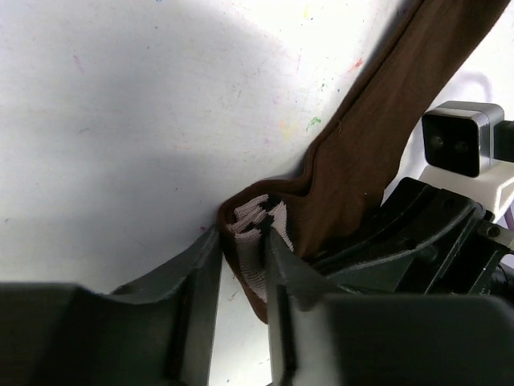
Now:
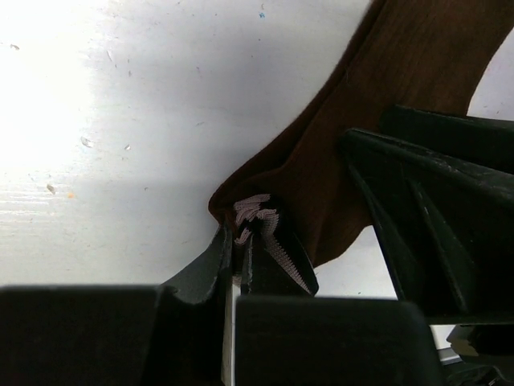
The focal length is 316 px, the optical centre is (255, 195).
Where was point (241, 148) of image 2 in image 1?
[141, 159]
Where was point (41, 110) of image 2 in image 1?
out of view
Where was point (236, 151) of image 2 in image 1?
[135, 164]
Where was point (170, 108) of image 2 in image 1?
[37, 109]
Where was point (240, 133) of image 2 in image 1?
[138, 141]
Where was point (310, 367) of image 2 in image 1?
on the gripper
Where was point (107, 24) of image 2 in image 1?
out of view
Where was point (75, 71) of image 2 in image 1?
out of view
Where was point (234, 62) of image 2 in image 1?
[126, 52]
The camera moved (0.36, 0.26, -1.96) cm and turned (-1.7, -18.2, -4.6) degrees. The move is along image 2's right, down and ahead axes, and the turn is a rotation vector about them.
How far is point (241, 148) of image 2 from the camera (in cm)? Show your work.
Match in image 1: (141, 159)
Lens distortion: small
Corrected for the turn = (141, 159) rotated by (1.7, 18.2, 4.6) degrees = (249, 147)
Parallax in x = 249 - 241 = 8 px, too small to triangulate
Estimated depth: about 14.2 cm
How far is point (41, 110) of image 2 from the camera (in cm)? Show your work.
Match in image 1: out of view, so can't triangulate
Estimated depth: about 11.0 cm
